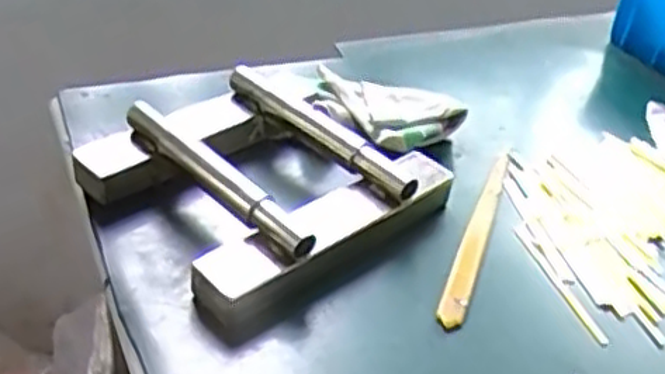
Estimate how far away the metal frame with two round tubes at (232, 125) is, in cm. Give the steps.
Edge pixels: (215, 327), (452, 171)
True size across the line of sight ≈ 19.8 cm
Size in the image = sqrt((452 - 215)^2 + (327 - 171)^2) = 284 px
Focal length ≈ 850 px
Depth = focal length * true size / size in the image = 850 * 19.8 / 284 = 59.3 cm
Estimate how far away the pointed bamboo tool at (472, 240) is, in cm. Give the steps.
Edge pixels: (505, 150), (448, 330)
True size across the line of sight ≈ 13.0 cm
Size in the image = sqrt((505 - 448)^2 + (330 - 150)^2) = 189 px
Depth = focal length * true size / size in the image = 850 * 13.0 / 189 = 58.5 cm
